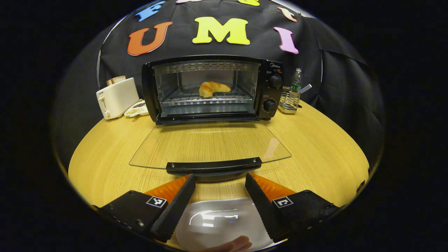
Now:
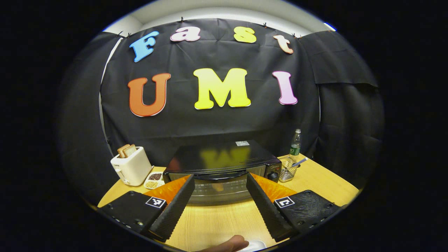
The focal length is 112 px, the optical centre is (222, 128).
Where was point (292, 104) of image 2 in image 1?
[293, 53]
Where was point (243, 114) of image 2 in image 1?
[241, 50]
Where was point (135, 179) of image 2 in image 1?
[117, 108]
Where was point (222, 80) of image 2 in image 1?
[222, 24]
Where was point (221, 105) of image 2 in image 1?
[219, 40]
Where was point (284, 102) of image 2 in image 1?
[284, 49]
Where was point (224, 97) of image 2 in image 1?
[223, 35]
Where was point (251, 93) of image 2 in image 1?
[250, 36]
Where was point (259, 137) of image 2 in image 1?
hidden
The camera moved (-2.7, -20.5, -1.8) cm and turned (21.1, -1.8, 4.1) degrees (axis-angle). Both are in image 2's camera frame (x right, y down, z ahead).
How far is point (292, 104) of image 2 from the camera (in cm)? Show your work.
Match in image 1: (293, 53)
Lens distortion: too large to triangulate
Estimated depth ≈ 65.7 cm
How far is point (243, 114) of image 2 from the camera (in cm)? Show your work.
Match in image 1: (241, 50)
Lens distortion: too large to triangulate
Estimated depth ≈ 67.4 cm
